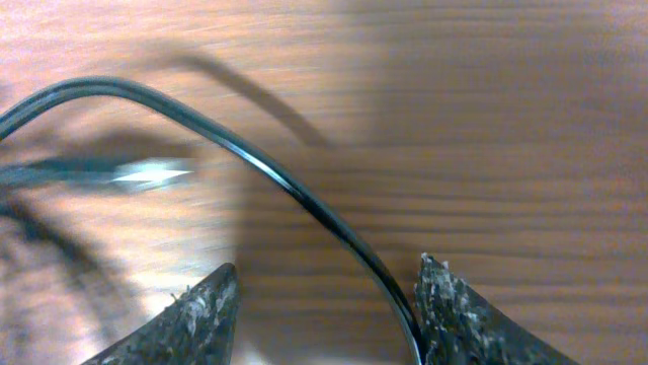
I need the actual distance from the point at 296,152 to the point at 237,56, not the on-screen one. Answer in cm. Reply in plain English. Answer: That's roughly 3.4 centimeters.
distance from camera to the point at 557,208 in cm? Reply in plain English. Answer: It's roughly 9.6 centimeters from the lens.
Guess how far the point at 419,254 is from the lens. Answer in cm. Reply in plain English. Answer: About 9.6 centimeters from the camera.
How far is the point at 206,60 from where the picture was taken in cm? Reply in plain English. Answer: That's 9.9 centimeters.
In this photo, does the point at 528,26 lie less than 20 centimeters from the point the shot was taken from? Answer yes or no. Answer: yes
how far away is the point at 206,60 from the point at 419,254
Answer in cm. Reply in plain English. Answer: 8.6 centimeters or so.
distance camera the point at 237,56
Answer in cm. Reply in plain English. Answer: Maybe 9.9 centimeters.
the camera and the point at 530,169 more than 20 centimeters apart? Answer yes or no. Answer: no
